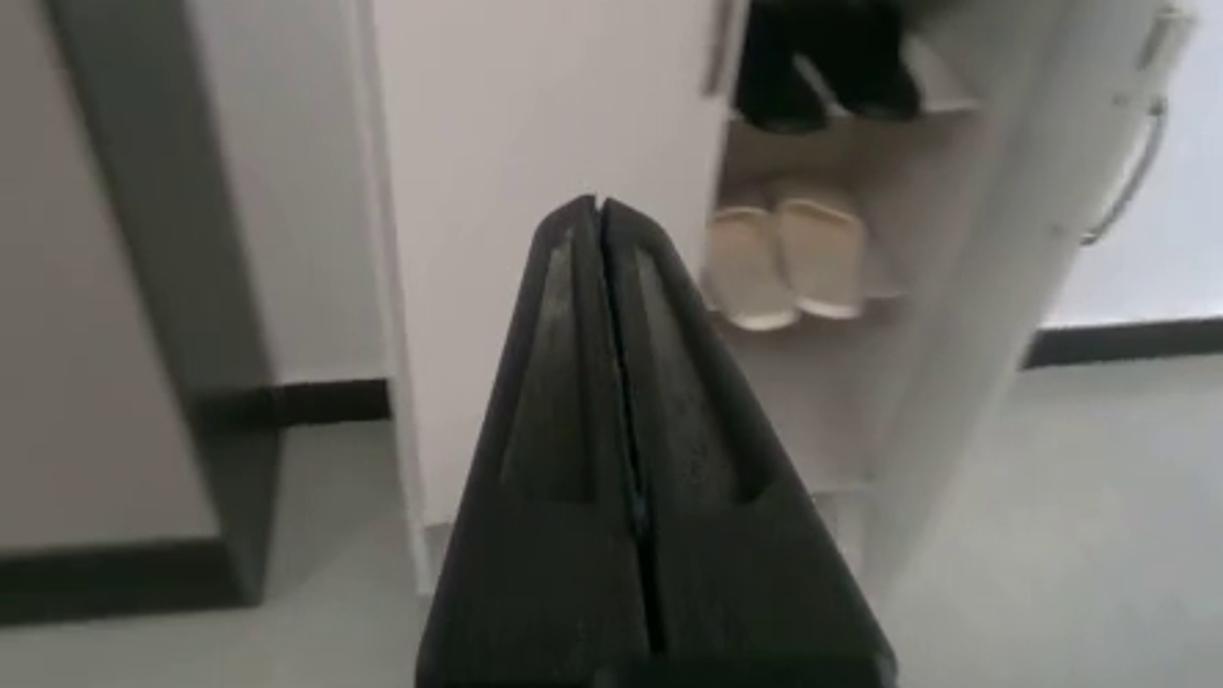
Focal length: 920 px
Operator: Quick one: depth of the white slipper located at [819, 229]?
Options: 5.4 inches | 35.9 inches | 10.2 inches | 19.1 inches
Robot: 35.9 inches
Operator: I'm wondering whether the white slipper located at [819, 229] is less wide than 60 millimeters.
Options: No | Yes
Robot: No
